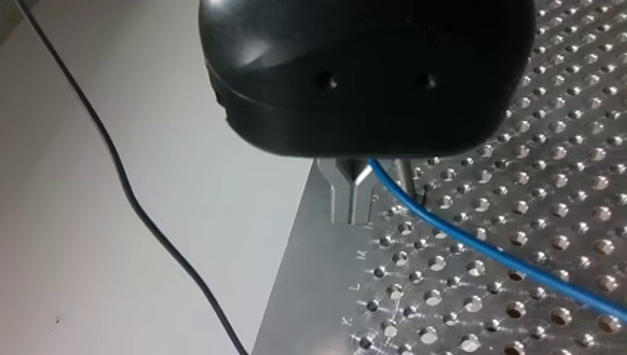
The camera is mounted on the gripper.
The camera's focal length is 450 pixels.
| the spot at pixel (12, 62) to the spot at pixel (76, 182) straight line (m) | 1.0 |
| camera range to the spot at pixel (76, 182) (m) | 1.4 |
| range to the spot at pixel (422, 187) (m) | 0.3 |
| the spot at pixel (154, 110)-to-spot at pixel (12, 62) depth gap (m) | 0.5 |
| d(the spot at pixel (42, 116), the spot at pixel (133, 224)) (m) | 0.8 |
| the spot at pixel (42, 116) distance from lens (m) | 1.6 |
| the spot at pixel (133, 224) range from camera (m) | 1.2 |
